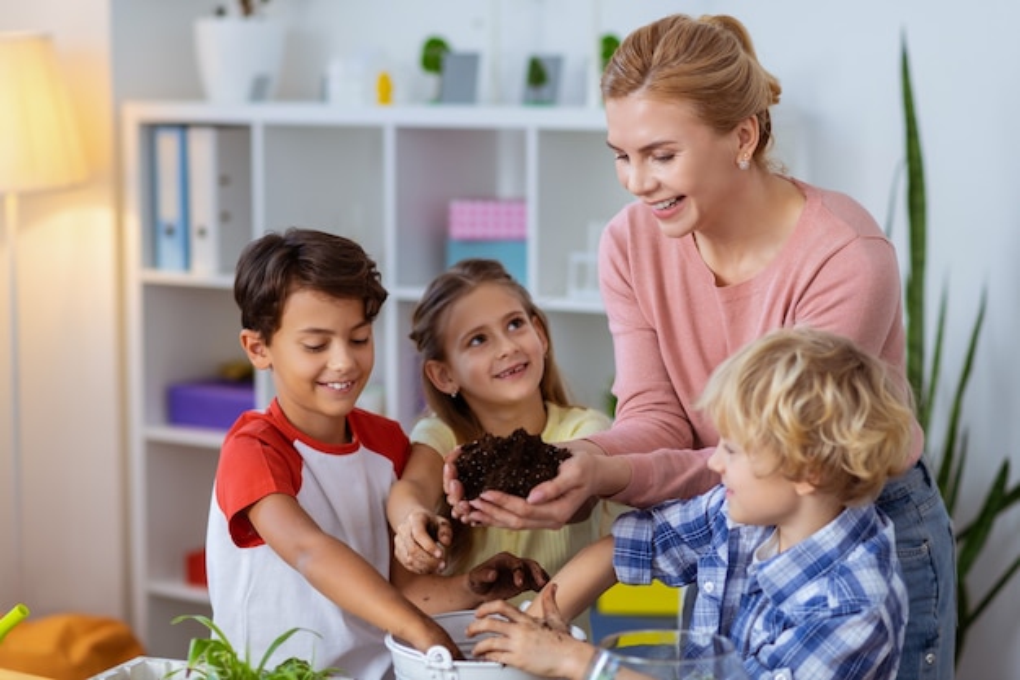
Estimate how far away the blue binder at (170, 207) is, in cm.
394.7
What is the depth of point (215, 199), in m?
3.916
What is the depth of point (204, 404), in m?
4.031
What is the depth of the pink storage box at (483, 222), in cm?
368.8
